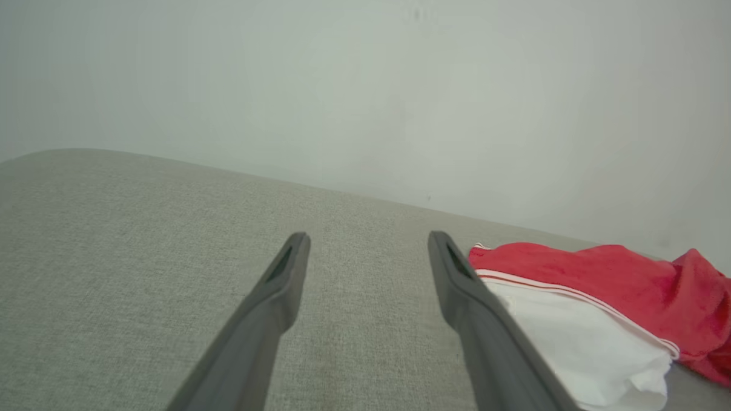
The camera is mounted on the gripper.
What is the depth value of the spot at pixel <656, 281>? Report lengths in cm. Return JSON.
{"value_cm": 24.4}
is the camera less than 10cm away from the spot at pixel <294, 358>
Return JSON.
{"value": false}
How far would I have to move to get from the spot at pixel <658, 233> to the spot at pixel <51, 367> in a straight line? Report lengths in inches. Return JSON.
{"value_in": 46.7}
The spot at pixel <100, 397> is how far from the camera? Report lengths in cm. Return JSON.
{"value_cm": 13.0}
